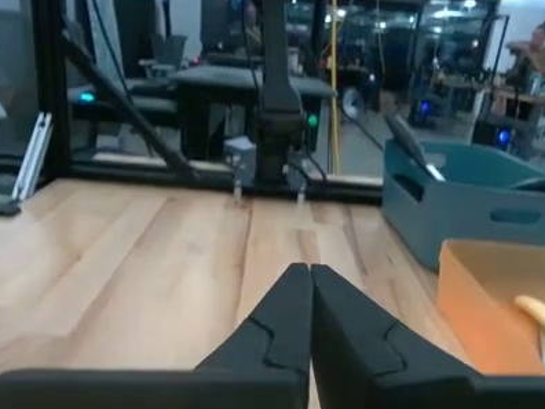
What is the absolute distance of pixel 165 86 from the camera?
4.244 ft

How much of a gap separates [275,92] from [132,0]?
545.0 centimetres

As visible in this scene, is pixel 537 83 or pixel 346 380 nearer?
pixel 346 380

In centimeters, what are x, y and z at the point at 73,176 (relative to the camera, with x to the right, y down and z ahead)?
(-33.9, -4.7, 75.9)

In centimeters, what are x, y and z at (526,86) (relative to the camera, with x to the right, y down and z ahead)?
(293.4, -136.7, 512.7)

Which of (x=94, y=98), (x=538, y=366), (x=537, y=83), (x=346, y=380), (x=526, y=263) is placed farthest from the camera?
(x=537, y=83)

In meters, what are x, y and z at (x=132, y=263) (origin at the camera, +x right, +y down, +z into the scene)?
(-0.156, 0.066, 0.499)

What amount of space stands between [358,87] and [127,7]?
3.14 meters

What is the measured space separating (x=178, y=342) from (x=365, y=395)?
342mm

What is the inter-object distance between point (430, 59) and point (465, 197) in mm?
5940

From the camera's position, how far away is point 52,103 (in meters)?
0.71

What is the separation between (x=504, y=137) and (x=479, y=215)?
17.143 feet

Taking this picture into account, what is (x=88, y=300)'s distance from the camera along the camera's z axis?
423 millimetres

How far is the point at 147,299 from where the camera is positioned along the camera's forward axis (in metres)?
0.44

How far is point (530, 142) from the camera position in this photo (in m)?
4.86

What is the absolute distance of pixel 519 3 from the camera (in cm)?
531.1

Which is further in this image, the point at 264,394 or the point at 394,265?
the point at 394,265

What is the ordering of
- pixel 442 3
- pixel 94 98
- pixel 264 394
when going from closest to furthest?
pixel 264 394, pixel 94 98, pixel 442 3

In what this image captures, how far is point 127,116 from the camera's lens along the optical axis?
72.1cm

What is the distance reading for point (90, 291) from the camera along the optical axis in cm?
43.9

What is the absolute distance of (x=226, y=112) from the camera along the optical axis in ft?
4.30

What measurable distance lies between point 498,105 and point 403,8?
1732 millimetres

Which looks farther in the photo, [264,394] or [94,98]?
[94,98]
